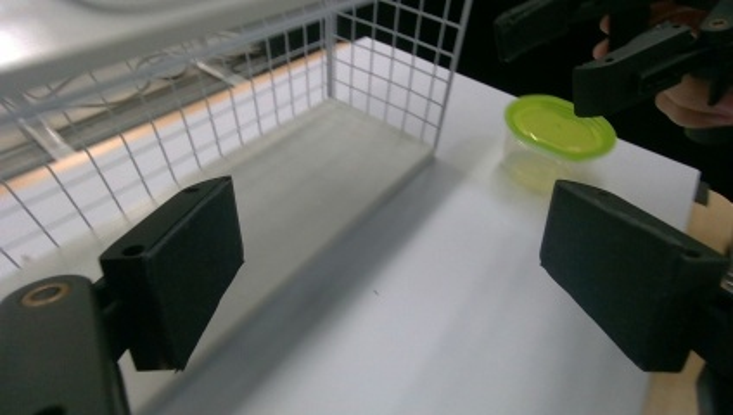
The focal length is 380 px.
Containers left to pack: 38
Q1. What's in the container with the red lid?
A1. The container's lid is lime green rather than red, and nothing can be clearly seen inside it.

Q2. What is the distance between the camera and pixel (298, 229)? Measure in centimeters. Digits only.
A2. 31.1

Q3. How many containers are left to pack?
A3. There are 38 containers left to pack.

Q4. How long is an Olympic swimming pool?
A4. 50 metres

Q5. Quick one: depth of the lid at (559, 130)? Measure in centimeters. Digits only.
A5. 36.8

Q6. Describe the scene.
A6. A clear container with a bright green lid sits on a white table, near a rack with wire mesh sides and a flat pale base. Two dark gripper fingers frame the view from the left and right. Another dark gripper and part of someone's hand are visible at the top right.

Q7. Looking at this photo, what's the depth of pixel (649, 153)? Measure in centimeters. Digits only.
A7. 45.1

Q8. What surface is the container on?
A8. It's on a smooth white tabletop.

